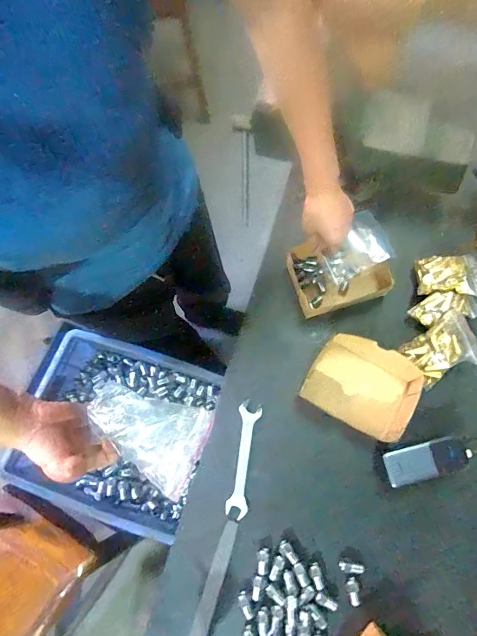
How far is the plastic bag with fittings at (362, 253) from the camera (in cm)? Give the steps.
Opposite edges: (322, 266), (384, 232)
Real span ~ 12.6 cm
Apparent span = sqrt((384 - 322)**2 + (266 - 232)**2) = 71 px
Focal length ~ 360 px
Depth = focal length * real span / apparent span = 360 * 12.6 / 71 = 63.9 cm
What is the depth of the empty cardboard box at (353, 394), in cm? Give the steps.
Opposite edges: (314, 359), (415, 410)
Real span ~ 18.6 cm
Apparent span = sqrt((415 - 314)**2 + (410 - 359)**2) = 113 px
Depth = focal length * real span / apparent span = 360 * 18.6 / 113 = 59.3 cm
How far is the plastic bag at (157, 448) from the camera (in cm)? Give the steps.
Opposite edges: (86, 406), (200, 454)
Real span ~ 13.5 cm
Apparent span = sqrt((200 - 86)**2 + (454 - 406)**2) = 124 px
Depth = focal length * real span / apparent span = 360 * 13.5 / 124 = 39.2 cm
